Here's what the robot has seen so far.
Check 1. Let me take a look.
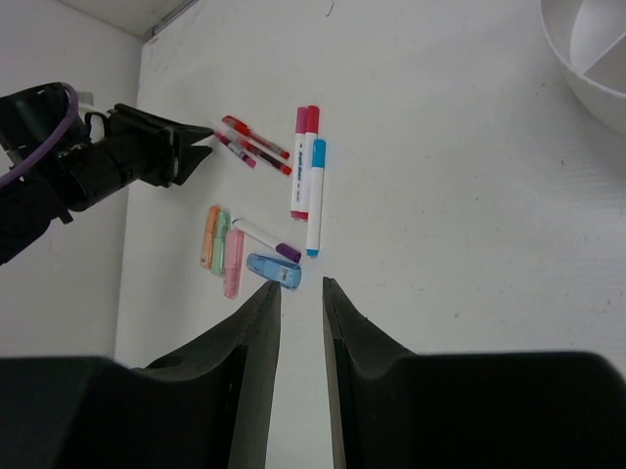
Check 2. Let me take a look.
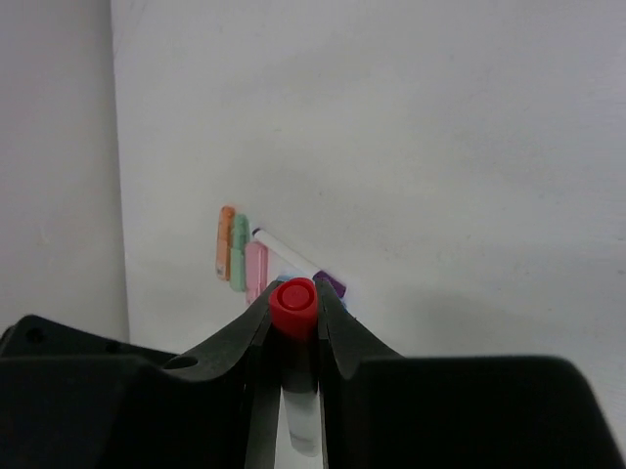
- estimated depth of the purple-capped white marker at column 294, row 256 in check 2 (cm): 37.0
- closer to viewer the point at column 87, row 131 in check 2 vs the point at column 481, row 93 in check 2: point at column 481, row 93 in check 2
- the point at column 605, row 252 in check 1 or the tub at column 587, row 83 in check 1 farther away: point at column 605, row 252 in check 1
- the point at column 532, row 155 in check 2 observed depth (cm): 22.6
